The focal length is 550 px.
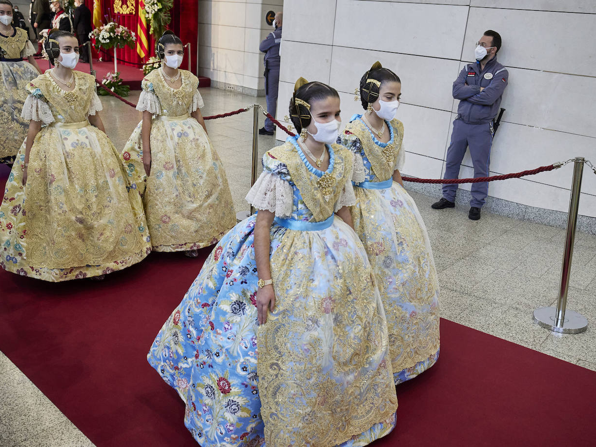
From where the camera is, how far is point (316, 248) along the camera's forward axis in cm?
223

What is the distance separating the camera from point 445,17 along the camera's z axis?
5903 millimetres

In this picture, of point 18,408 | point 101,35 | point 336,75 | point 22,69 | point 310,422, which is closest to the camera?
point 310,422

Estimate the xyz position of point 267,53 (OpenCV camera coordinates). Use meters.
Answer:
(-0.50, -2.76, 8.93)

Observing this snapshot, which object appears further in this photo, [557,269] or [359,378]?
[557,269]

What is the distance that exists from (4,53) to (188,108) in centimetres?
286

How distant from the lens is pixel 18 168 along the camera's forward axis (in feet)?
12.3

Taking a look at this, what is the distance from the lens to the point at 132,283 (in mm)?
4000

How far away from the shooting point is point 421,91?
6.25 meters

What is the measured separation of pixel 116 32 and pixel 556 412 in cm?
1084

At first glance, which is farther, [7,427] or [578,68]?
[578,68]

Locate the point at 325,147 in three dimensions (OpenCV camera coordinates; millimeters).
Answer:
(120, -330, 2374)

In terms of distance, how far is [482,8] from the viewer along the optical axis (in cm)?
564

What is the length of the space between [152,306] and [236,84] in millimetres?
9533

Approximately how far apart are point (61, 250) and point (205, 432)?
1.90 m

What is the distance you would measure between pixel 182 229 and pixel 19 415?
1.89 metres

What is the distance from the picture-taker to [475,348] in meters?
3.38

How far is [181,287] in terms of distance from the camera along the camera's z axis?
3.97 meters

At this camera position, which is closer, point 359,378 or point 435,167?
point 359,378

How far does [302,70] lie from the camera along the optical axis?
7.52 meters

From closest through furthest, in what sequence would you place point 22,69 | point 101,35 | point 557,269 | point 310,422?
1. point 310,422
2. point 557,269
3. point 22,69
4. point 101,35

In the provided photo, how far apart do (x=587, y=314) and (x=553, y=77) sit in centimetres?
255

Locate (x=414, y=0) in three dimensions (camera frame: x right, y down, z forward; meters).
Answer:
(1.30, -2.49, 6.15)
